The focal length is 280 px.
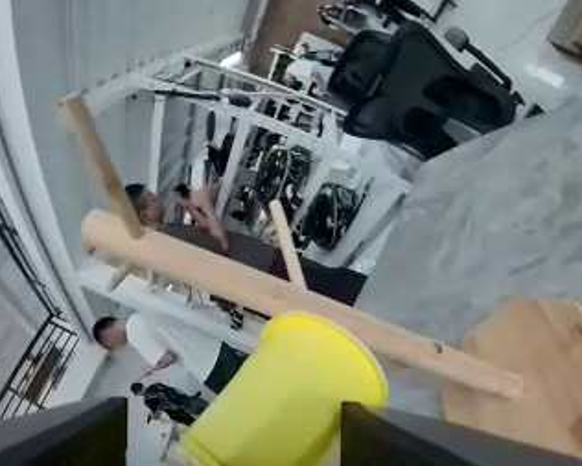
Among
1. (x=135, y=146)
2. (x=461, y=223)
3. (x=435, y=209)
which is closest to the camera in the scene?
(x=461, y=223)

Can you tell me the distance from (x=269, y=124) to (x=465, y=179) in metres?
0.985

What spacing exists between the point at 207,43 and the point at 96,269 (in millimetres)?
3672

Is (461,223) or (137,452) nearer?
(461,223)

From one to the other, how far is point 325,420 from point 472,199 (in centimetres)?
35.9

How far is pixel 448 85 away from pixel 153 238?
4.330 ft

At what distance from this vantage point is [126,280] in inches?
93.91

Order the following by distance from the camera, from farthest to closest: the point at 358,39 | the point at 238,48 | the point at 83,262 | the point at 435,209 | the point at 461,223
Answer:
the point at 238,48 > the point at 83,262 > the point at 358,39 > the point at 435,209 > the point at 461,223

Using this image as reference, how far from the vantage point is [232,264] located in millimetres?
141

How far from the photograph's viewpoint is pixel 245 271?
0.141m

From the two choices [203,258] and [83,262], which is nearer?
[203,258]

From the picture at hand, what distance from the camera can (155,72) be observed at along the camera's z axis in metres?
2.522

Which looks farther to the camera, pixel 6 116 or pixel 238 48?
pixel 238 48

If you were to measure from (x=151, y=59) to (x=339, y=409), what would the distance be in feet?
11.860

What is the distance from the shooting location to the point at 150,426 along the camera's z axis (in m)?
3.702

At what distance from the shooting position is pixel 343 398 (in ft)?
0.321

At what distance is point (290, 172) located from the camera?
4.905ft

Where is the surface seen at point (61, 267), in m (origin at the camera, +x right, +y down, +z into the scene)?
(-2.245, 0.299, 2.151)

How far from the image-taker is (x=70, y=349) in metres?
3.590

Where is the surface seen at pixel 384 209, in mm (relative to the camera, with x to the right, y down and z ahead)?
(496, -131, 1507)

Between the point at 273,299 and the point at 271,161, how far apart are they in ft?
4.902

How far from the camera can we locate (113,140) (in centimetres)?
257.2

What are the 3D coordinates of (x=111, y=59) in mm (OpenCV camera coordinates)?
(-1512, -1627, 1998)
